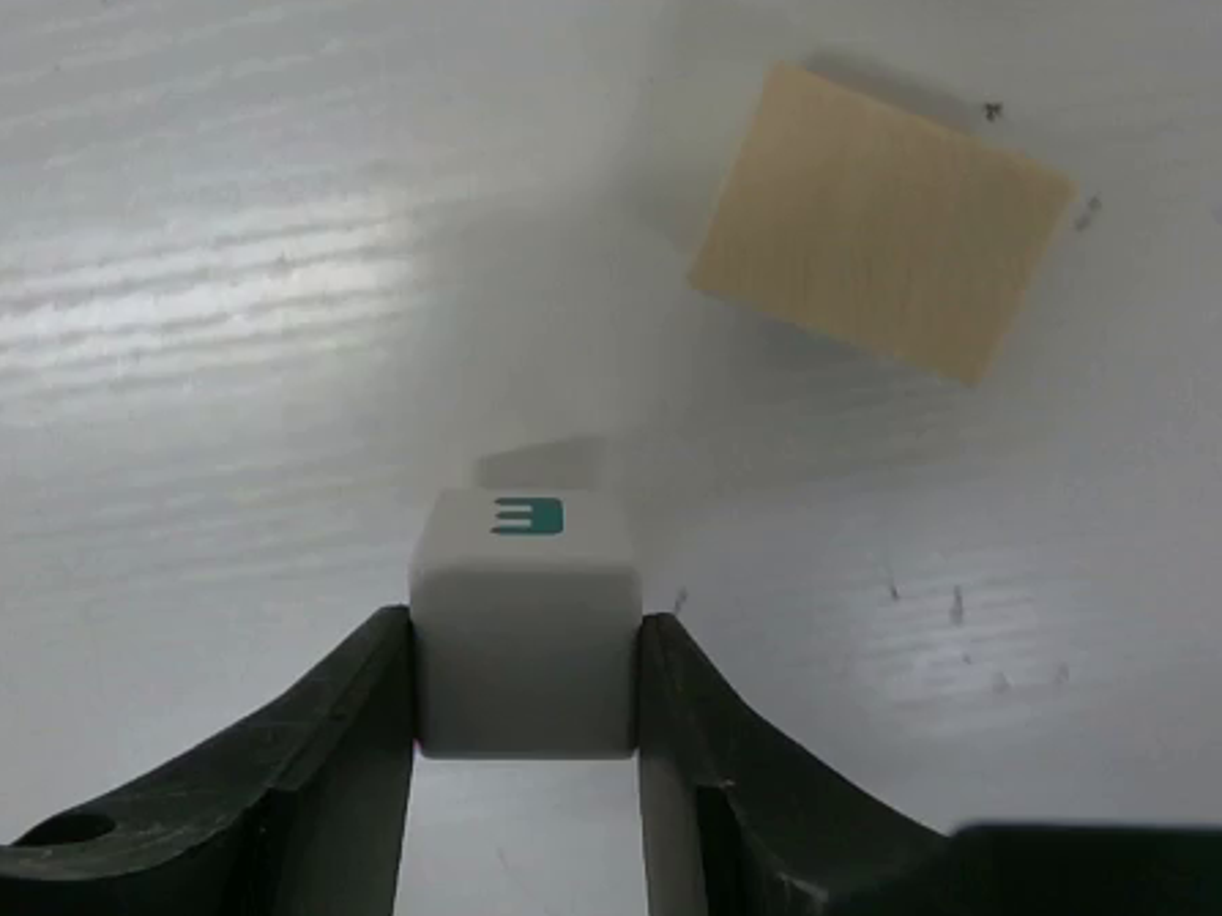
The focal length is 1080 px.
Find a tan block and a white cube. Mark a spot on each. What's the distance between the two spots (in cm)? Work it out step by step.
Tan block: pixel (867, 228), depth ≈ 13.9 cm
White cube: pixel (523, 575), depth ≈ 13.5 cm
Offset across the image ≈ 6.3 cm
Depth offset = 13.9 - 13.5 = 0.4 cm
Distance = √(offset across the image² + depth offset²) = √(6.3² + 0.4²) = 6.3 cm
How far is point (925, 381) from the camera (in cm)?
16.7
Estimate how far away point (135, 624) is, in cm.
18.0
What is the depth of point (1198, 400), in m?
0.168
